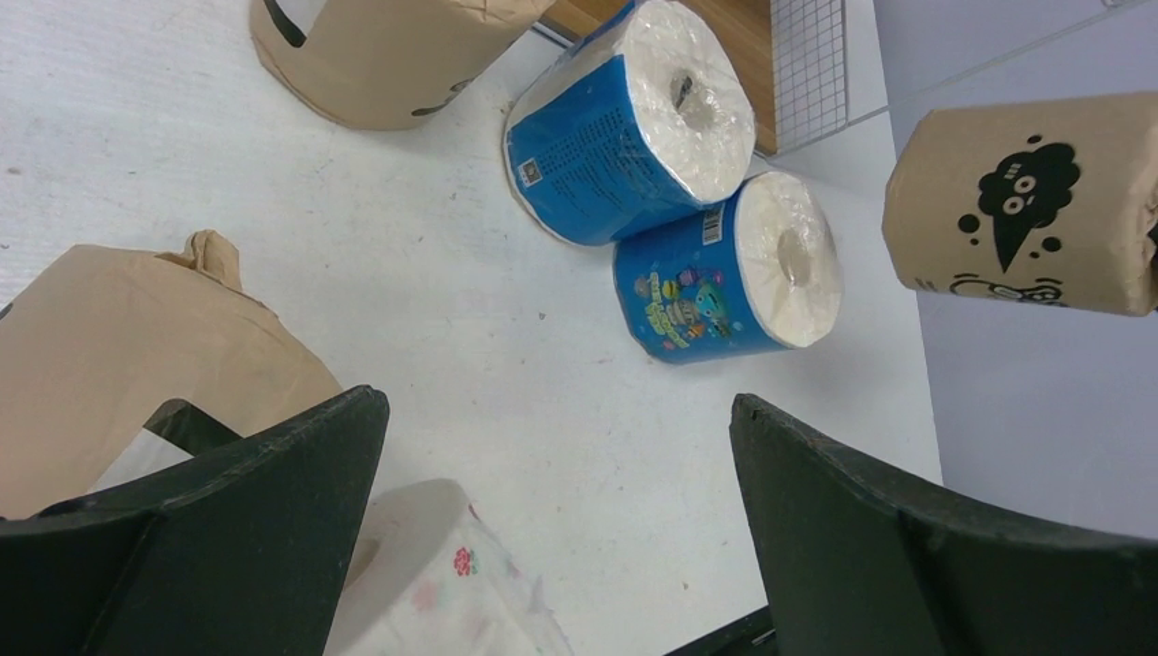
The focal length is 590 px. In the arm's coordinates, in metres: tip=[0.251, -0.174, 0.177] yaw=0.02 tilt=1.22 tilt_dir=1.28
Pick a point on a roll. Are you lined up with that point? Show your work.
Roll: at (628, 122)
Where the gripper would land if lowered straight down: (336, 430)
Gap right in the picture ~ 0.089 m
Gap up in the picture ~ 0.145 m
Picture right, in the arm's axes = (cos(yaw), sin(yaw)) = (cos(0.02), sin(0.02)) = (1.000, 0.020)
Picture up, in the arm's axes = (-sin(yaw), cos(yaw)) = (-0.020, 1.000)
Move = gap right * picture right + gap up * picture up = 0.089 * (1.000, 0.020) + 0.145 * (-0.020, 1.000) = (0.086, 0.147) m
Target = tip + move = (0.251, -0.174) + (0.086, 0.147) = (0.337, -0.027) m
Distance to move = sqrt(0.086**2 + 0.147**2) = 0.170 m
Lined up (within 0.02 m)? 0.170 >= 0.02, so no
